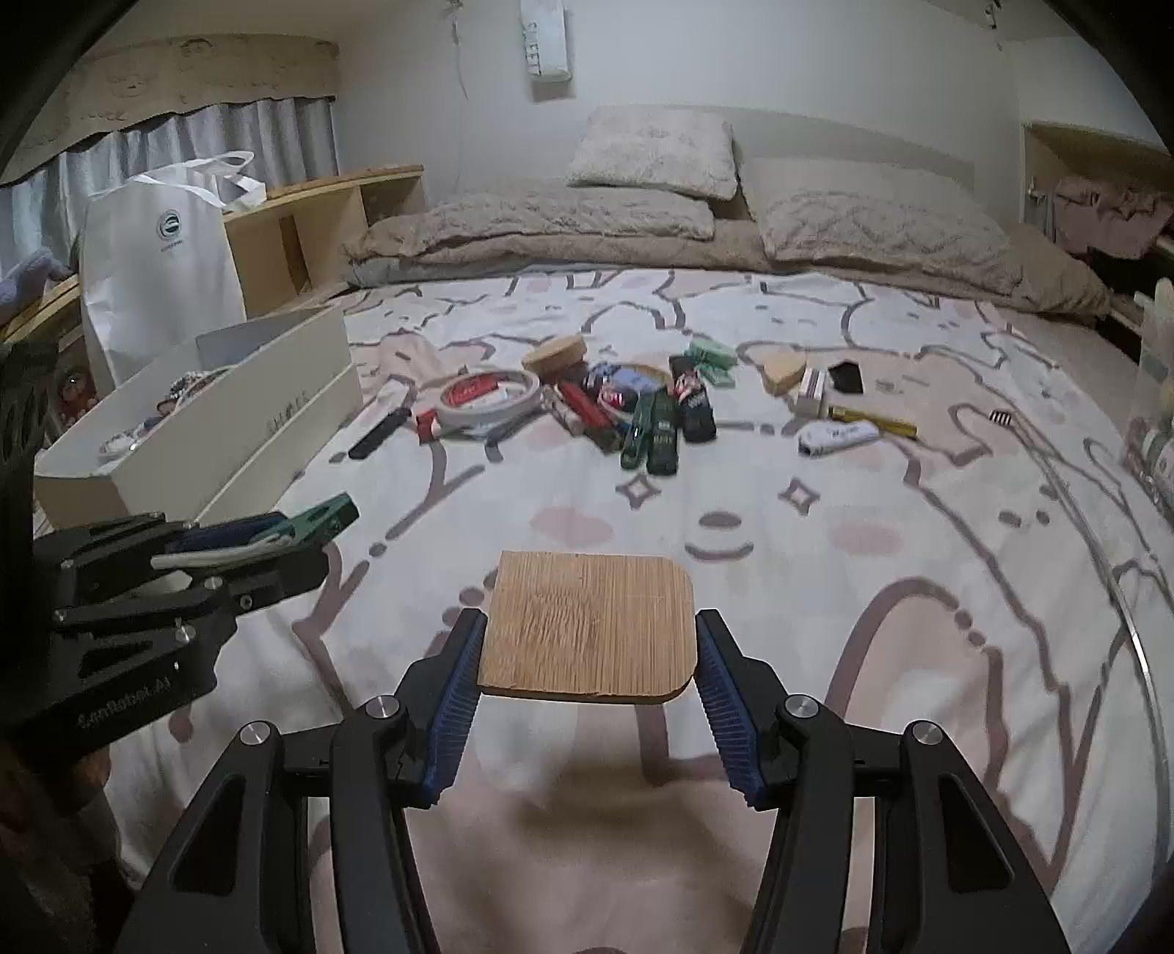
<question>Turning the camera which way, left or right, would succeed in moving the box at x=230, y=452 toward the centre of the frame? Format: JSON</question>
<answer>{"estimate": "left"}</answer>
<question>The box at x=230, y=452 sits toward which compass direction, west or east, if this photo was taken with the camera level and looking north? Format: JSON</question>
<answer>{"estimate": "west"}</answer>
